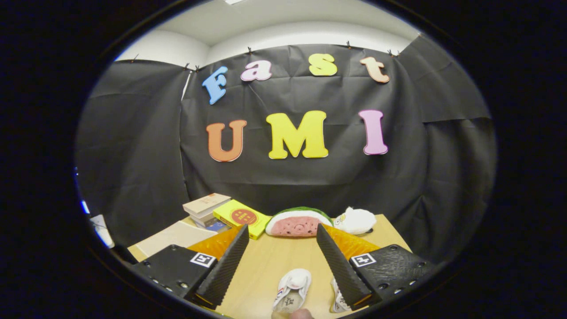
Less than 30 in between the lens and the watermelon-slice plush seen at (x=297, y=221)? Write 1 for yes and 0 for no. 1
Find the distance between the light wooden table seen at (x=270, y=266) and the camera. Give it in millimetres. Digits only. 364
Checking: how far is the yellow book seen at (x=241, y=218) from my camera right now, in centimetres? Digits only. 61.5
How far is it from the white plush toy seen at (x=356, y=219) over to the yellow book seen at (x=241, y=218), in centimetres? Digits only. 52.3
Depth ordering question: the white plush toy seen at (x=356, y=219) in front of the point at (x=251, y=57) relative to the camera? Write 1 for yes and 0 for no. 1
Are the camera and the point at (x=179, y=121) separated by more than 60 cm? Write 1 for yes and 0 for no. 1
